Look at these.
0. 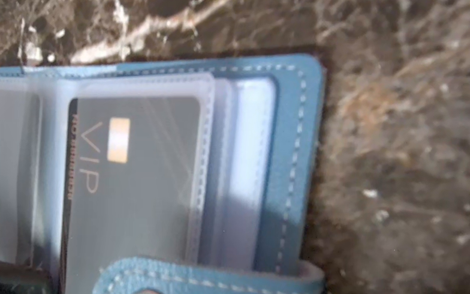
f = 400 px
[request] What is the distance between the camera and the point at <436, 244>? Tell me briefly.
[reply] About 8.4 cm.
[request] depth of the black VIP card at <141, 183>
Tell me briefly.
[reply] 10.1 cm, roughly.
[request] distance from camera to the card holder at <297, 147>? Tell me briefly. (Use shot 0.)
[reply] Around 9.0 cm.
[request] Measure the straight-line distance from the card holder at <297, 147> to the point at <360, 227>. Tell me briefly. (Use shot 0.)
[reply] 2.0 cm or so.
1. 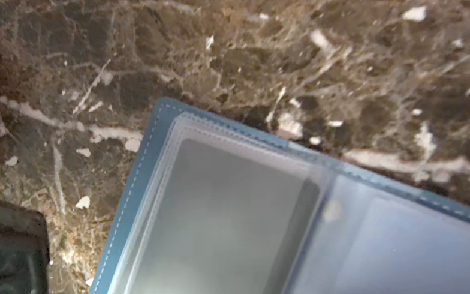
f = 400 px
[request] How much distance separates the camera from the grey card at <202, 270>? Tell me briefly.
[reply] The grey card at <202, 270> sits about 14.9 cm away.
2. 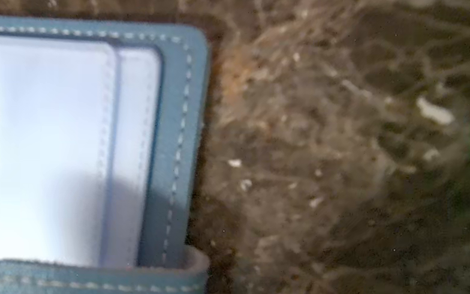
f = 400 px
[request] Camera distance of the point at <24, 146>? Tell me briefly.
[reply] Roughly 8.3 cm.
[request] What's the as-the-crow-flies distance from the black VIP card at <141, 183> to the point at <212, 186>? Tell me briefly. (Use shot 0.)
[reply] About 2.0 cm.
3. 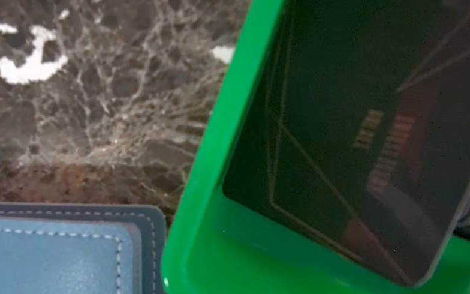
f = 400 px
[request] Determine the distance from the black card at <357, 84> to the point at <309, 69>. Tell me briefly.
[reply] About 1.3 cm.
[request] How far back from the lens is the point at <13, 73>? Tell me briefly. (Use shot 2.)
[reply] 8.4 cm from the camera.
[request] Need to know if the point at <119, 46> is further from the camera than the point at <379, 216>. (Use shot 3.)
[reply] Yep
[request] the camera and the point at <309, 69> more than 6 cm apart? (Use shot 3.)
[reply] Yep
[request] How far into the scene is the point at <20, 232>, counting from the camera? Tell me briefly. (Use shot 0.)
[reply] The camera is 12.8 cm from the point at <20, 232>.
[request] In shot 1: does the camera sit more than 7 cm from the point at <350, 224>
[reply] Yep
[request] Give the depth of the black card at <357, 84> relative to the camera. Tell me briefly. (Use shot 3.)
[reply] Somewhere near 9.8 cm.
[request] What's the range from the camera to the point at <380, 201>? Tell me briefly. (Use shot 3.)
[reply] 8.8 cm, roughly.
